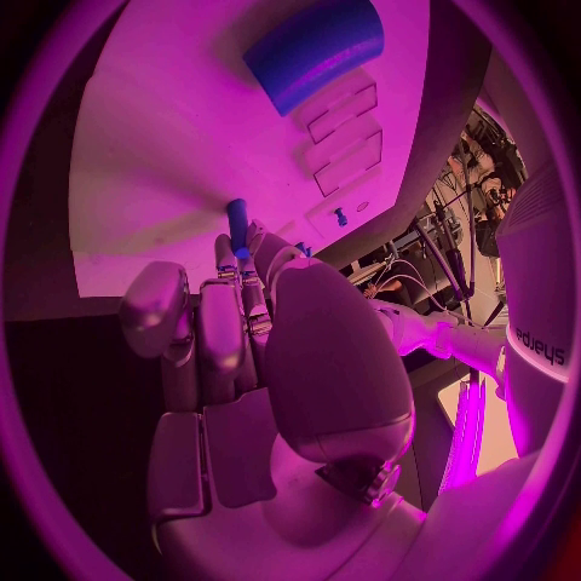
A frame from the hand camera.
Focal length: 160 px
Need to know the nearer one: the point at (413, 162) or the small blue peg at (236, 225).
The small blue peg at (236, 225)
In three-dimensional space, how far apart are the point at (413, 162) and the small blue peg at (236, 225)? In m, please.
0.271 metres
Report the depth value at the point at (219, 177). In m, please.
0.112 metres
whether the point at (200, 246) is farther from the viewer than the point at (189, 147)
Yes
